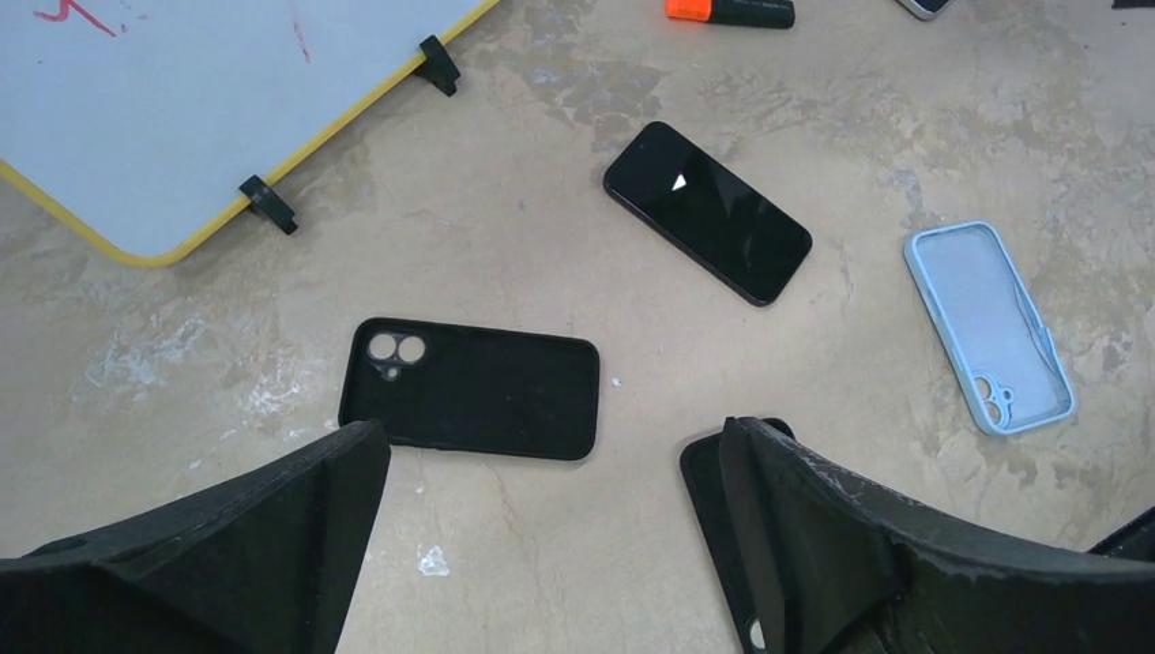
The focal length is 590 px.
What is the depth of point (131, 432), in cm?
33.1
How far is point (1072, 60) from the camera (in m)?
0.507
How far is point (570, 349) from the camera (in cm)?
37.0
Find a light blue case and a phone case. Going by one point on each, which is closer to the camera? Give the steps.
Light blue case: pixel (975, 299), depth: about 42.3 cm
Phone case: pixel (495, 395), depth: about 35.8 cm
Depths: 35.8 < 42.3
Closer to the camera: phone case
